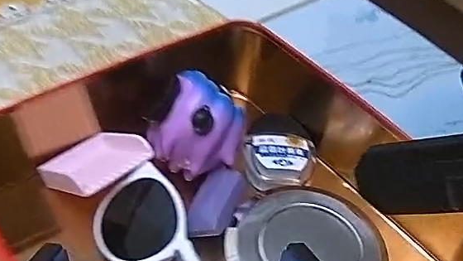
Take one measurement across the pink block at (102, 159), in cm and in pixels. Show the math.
True span ≈ 5.1 cm
Opposite edges: (52, 189), (143, 137)
Apparent span = sqrt((143 - 52)^2 + (189 - 137)^2) = 105 px
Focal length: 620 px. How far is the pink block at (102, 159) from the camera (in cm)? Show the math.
Distance = focal length * true span / apparent span = 620 * 5.1 / 105 = 30.1 cm
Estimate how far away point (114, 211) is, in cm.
28.6
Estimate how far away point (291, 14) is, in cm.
47.1
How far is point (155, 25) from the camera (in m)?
0.436
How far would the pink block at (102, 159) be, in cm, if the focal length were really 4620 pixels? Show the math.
Distance = focal length * true span / apparent span = 4620 * 5.1 / 105 = 224.4 cm
